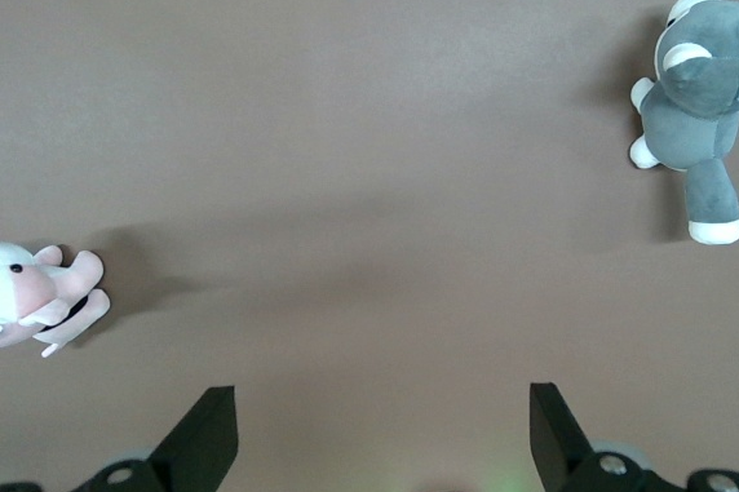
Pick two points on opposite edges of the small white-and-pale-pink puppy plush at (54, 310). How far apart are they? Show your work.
Actual span: about 13.8 cm
Edge pixels: (54, 246), (54, 351)
Span in the image = 351 - 246 = 105 px
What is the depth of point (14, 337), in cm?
53.5
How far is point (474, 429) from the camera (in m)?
0.710
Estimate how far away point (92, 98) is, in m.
0.623
